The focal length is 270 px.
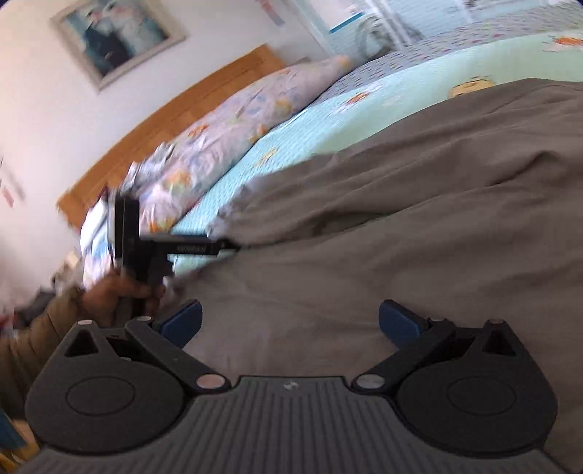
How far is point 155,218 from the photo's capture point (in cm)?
83.9

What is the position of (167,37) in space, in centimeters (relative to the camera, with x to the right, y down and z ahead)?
(-87.7, -139.1, 136.1)

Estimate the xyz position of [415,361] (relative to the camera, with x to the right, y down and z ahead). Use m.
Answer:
(0.034, 0.034, 0.064)

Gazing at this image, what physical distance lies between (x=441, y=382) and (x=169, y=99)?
1.858 meters

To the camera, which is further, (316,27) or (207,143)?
(316,27)

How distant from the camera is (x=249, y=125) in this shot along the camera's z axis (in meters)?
1.037

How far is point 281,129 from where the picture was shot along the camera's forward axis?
1.036m

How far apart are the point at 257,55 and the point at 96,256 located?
5.474 ft

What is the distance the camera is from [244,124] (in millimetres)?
1034

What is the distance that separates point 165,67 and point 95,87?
0.492m

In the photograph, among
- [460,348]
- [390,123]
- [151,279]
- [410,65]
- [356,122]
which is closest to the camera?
[460,348]

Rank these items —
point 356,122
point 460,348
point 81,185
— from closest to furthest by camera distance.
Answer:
point 460,348
point 356,122
point 81,185

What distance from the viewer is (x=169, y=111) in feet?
4.392

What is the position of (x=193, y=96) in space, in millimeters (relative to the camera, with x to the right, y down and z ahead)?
(-603, -853, 1411)

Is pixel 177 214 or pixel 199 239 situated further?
pixel 177 214

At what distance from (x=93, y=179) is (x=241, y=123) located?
87.3cm

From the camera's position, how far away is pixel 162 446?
0.109ft

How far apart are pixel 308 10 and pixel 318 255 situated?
9.102ft

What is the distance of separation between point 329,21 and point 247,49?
91.7 cm

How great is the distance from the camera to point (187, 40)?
4.766 ft

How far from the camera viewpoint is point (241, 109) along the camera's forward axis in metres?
1.104

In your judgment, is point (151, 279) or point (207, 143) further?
point (207, 143)

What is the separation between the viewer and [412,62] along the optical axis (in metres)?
0.667
